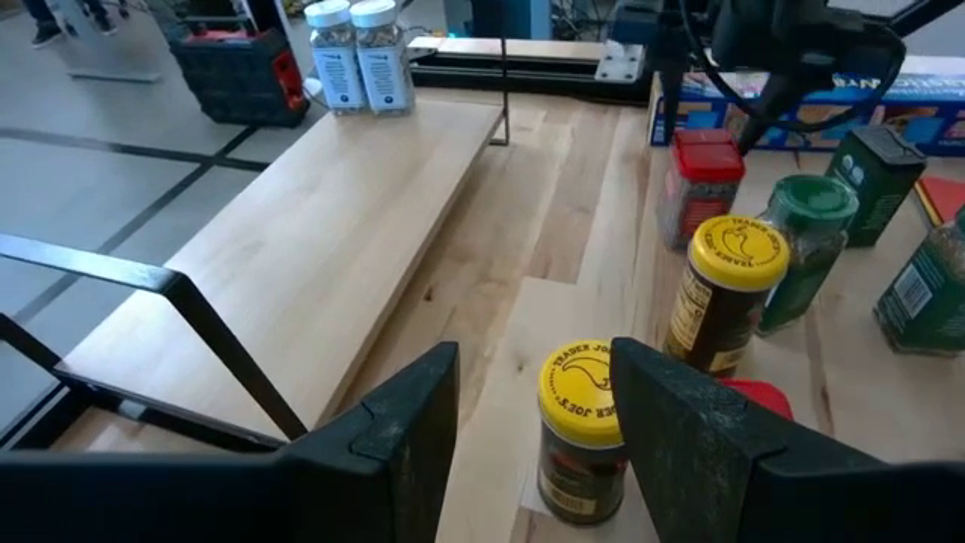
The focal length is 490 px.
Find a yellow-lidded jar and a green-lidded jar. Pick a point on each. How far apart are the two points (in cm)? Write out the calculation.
Yellow-lidded jar: pixel (739, 255), depth ≈ 25.8 cm
Green-lidded jar: pixel (811, 208), depth ≈ 28.3 cm
Gap across the image ≈ 6.3 cm
Depth gap = 28.3 - 25.8 = 2.5 cm
Distance = √(gap across the image² + depth gap²) = √(6.3² + 2.5²) = 6.8 cm
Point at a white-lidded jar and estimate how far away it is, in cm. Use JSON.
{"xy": [326, 30], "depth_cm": 48.3}
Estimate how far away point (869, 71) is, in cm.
30.2
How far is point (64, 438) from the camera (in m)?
0.34
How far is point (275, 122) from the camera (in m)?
2.67
